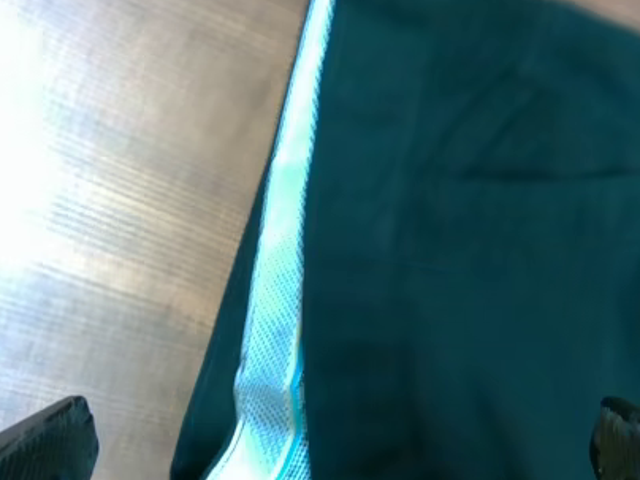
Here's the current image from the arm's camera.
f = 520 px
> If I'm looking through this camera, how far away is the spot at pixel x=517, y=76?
Roughly 24.7 cm.
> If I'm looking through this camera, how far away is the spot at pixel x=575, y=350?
Roughly 24.7 cm.
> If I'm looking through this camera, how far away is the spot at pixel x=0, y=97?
Roughly 17.6 cm.
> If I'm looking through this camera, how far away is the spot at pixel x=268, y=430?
Roughly 19.2 cm.
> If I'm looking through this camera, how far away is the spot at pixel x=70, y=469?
Roughly 8.9 cm.
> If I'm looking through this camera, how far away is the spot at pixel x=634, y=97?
Roughly 27.2 cm.
